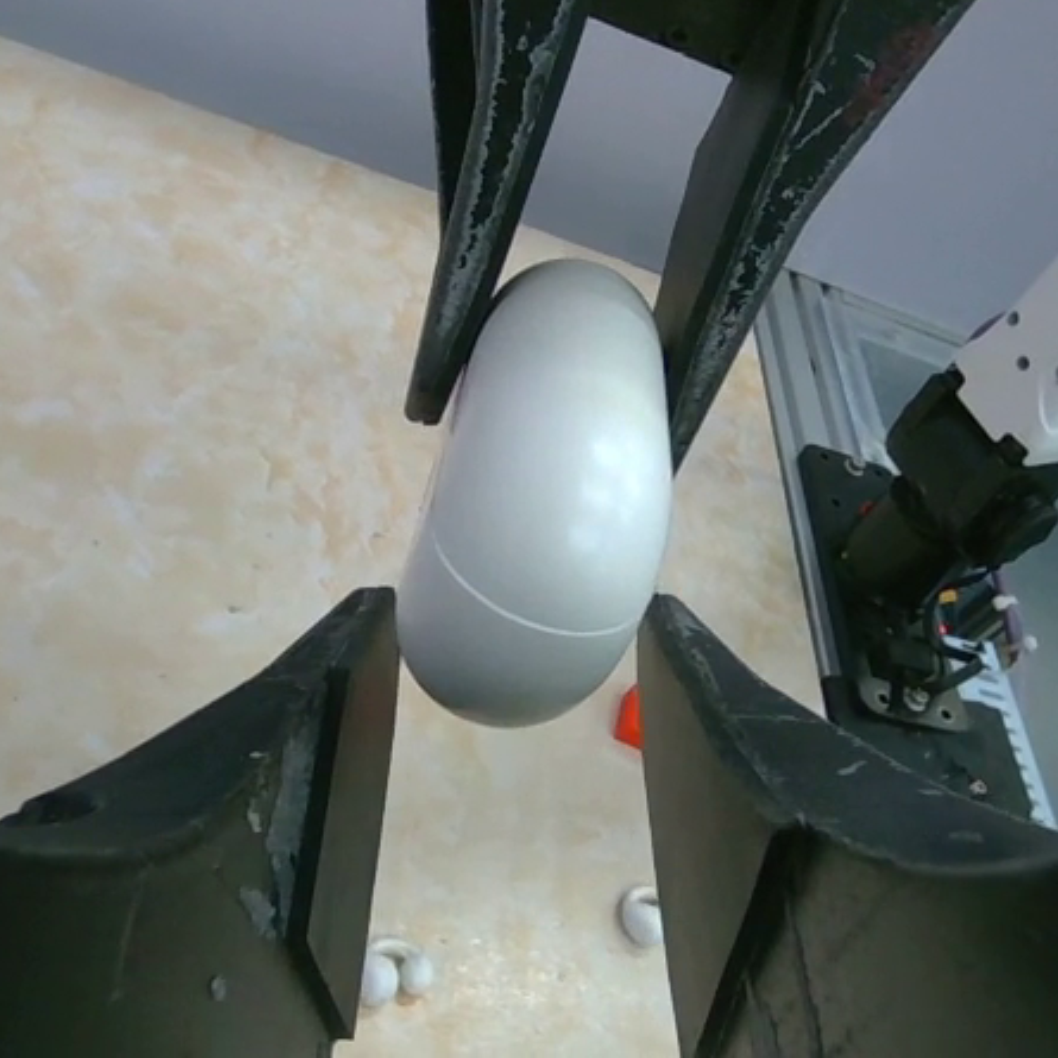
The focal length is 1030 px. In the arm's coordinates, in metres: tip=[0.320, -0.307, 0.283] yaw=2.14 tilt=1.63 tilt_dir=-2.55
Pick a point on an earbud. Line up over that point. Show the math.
Earbud: at (398, 975)
Spot straight below the gripper: below the picture
Offset right in the picture: about 0.043 m
Offset up in the picture: about 0.038 m
Picture right, in the arm's axes = (cos(yaw), sin(yaw)) = (cos(2.14), sin(2.14)) = (-0.539, 0.842)
Picture up, in the arm's axes = (-sin(yaw), cos(yaw)) = (-0.842, -0.539)
Move = offset right * picture right + offset up * picture up = 0.043 * (-0.539, 0.842) + 0.038 * (-0.842, -0.539) = (-0.055, 0.016) m
Target = tip + move = (0.320, -0.307) + (-0.055, 0.016) = (0.265, -0.291) m
Length of the move = sqrt((-0.055)^2 + 0.016^2) = 0.057 m
Lined up already (within 0.02 m)? 0.057 >= 0.02, so no
